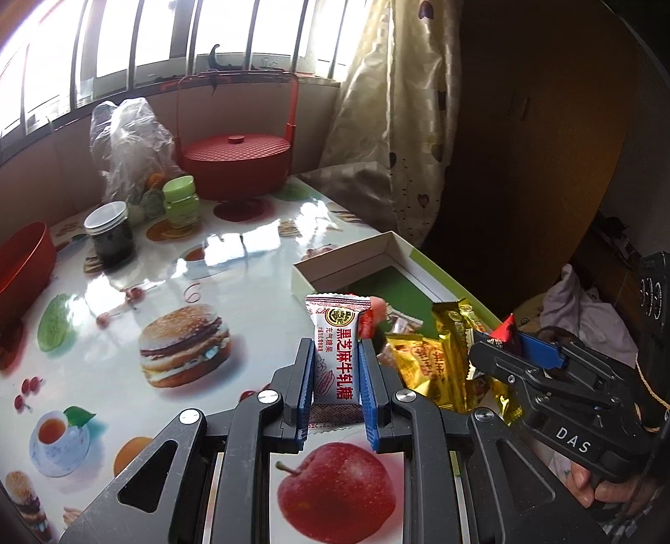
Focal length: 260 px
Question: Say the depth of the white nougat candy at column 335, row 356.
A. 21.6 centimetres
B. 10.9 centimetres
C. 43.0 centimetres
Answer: B

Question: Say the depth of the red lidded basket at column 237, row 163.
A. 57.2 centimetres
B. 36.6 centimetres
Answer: B

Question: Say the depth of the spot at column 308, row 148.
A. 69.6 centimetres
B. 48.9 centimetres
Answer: A

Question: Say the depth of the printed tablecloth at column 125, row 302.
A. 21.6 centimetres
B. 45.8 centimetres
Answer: A

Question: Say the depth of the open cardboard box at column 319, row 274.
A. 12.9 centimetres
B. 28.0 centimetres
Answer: B

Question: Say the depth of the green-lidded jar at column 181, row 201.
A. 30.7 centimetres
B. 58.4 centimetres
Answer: A

